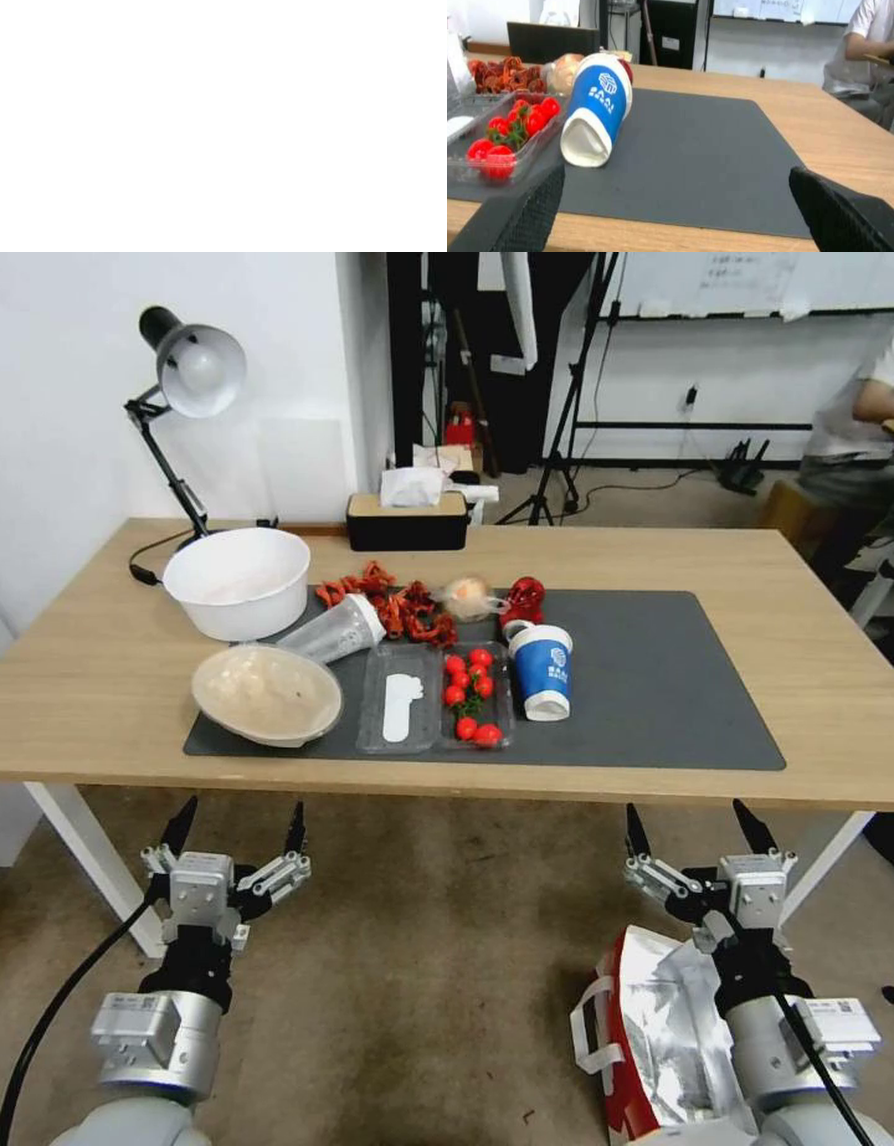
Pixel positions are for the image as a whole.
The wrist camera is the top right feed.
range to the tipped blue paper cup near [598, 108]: 12.7 in
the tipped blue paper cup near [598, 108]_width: 3.1 in
